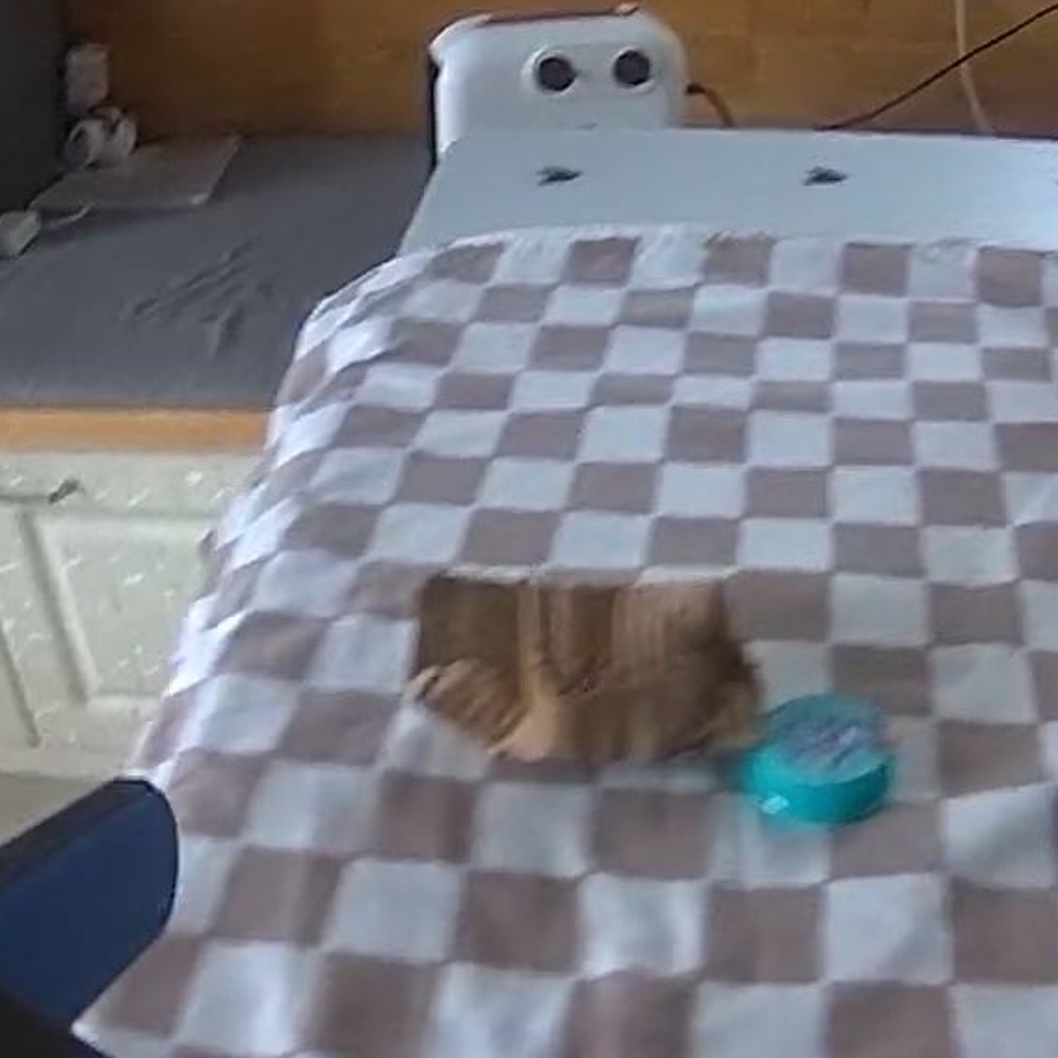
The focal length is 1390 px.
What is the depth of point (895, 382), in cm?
66.5
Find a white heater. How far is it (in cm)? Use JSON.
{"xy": [560, 92], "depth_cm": 117.6}
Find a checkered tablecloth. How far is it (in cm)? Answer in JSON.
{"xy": [978, 426], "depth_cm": 63.4}
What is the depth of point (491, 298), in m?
0.734
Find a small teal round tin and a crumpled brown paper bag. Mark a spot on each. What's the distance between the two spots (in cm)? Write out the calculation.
Small teal round tin: at (815, 765), depth ≈ 43.5 cm
Crumpled brown paper bag: at (588, 668), depth ≈ 44.6 cm
Gap across the image ≈ 7.9 cm
Depth gap = 44.6 − 43.5 = 1.1 cm
Total distance = √(gap across the image² + depth gap²) = √(7.9² + 1.1²) = 8.0 cm
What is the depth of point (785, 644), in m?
0.507
